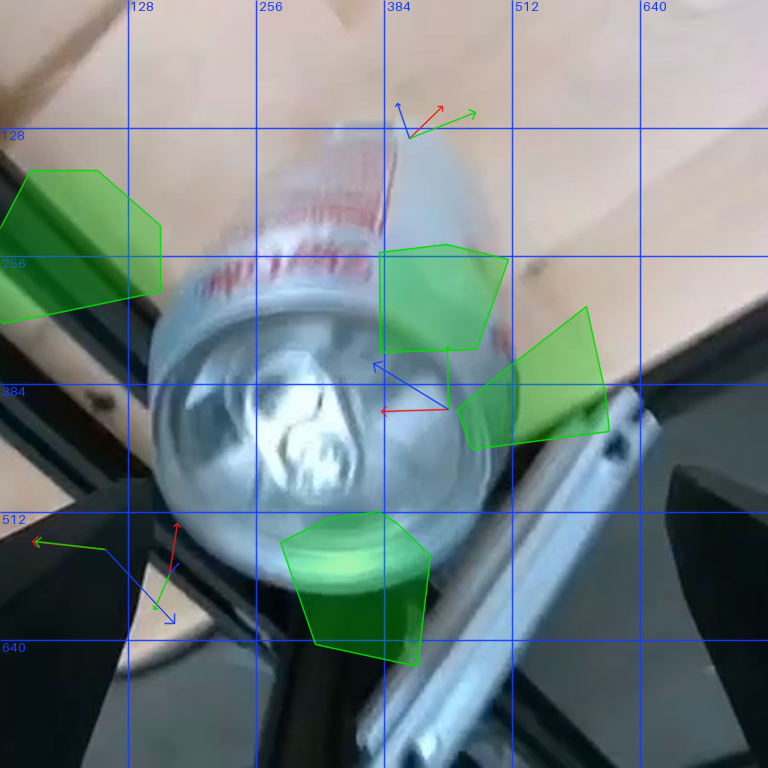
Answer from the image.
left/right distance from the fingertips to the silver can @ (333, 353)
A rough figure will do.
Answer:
Left by 9 mm
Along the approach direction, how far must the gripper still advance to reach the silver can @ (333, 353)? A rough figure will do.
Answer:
8 mm
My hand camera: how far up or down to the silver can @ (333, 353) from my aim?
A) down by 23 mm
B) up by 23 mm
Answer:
B)
